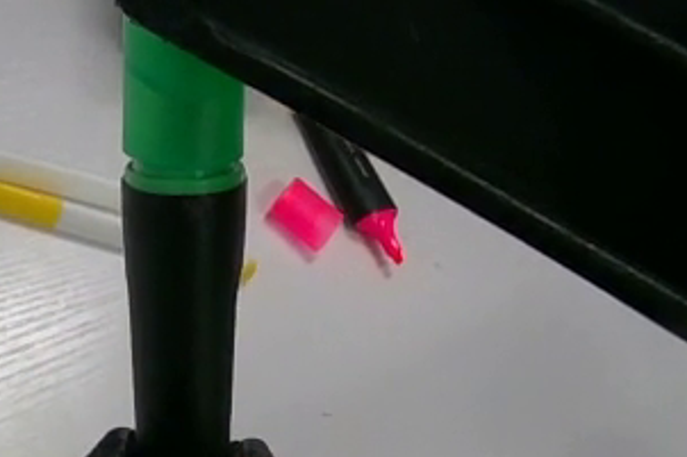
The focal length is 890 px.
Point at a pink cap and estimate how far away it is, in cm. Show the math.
Location: (299, 214)
Opposite edges: (281, 196), (330, 237)
Apparent span = √((330 − 281)² + (237 − 196)²) = 64 px
Real span ≈ 3.0 cm
Depth = focal length × real span ÷ apparent span = 890 × 3.0 ÷ 64 = 41.7 cm
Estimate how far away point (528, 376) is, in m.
0.473
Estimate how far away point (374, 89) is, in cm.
9.8
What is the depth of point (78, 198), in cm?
37.3
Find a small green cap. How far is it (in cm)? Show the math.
Location: (183, 103)
Opposite edges: (184, 53), (184, 194)
Apparent span = 194 − 53 = 141 px
Real span ≈ 1.6 cm
Depth = focal length × real span ÷ apparent span = 890 × 1.6 ÷ 141 = 10.1 cm
